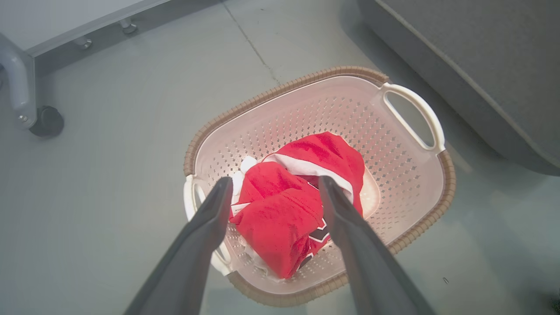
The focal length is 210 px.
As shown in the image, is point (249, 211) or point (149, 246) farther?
point (149, 246)

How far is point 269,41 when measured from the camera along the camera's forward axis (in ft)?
1.76

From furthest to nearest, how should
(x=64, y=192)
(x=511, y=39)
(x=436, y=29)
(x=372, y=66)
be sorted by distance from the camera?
(x=372, y=66)
(x=64, y=192)
(x=436, y=29)
(x=511, y=39)

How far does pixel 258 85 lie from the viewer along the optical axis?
19.22 inches

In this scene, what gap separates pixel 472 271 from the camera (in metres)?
0.35

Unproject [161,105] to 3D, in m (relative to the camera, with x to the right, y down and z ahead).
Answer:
(-0.265, -0.136, 0.470)

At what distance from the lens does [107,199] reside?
1.307 feet

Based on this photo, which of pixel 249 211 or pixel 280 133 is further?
pixel 280 133

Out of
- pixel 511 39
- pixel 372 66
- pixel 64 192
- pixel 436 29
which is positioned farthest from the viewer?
pixel 372 66

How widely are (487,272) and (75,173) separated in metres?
0.80

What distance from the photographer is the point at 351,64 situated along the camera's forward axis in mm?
510

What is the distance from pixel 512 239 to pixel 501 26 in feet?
1.20

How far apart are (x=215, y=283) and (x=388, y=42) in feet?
1.89

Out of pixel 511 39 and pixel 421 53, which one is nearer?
pixel 511 39

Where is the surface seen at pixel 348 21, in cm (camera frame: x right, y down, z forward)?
(18.2, -38.9, 56.2)

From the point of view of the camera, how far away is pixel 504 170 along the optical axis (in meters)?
0.41

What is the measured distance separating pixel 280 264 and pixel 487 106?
0.40 m

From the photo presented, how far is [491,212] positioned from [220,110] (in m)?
0.58

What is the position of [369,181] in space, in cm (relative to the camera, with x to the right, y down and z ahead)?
(15.6, 2.7, 37.2)

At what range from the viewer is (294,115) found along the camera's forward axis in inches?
13.46

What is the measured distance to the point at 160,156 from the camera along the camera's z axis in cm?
42.8

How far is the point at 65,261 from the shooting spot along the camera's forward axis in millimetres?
359

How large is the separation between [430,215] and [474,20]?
0.29 m
